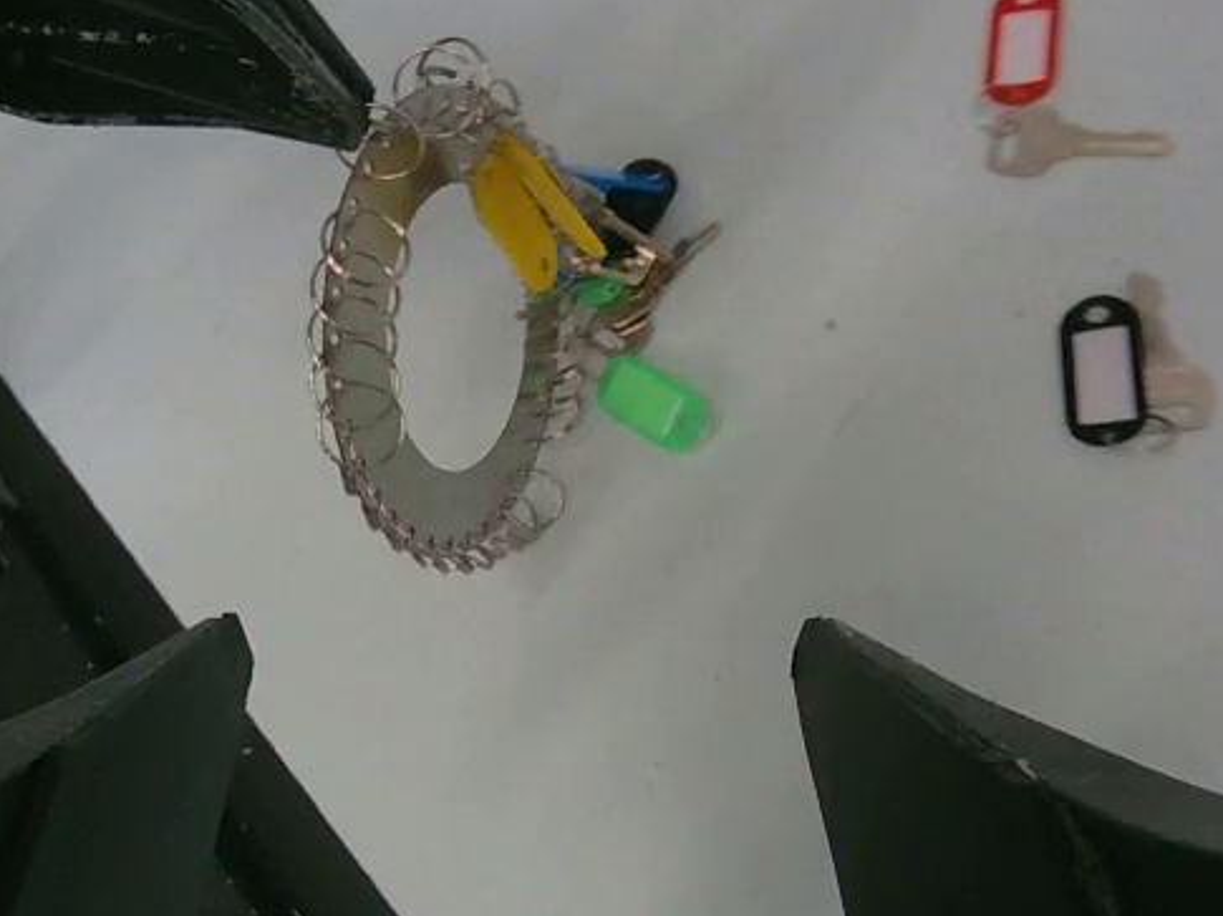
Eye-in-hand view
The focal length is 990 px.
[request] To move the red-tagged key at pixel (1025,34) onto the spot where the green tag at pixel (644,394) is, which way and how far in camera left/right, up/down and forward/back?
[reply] 12.9cm left, then 12.2cm down, then 0.7cm forward
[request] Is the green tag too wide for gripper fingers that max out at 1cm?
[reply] yes
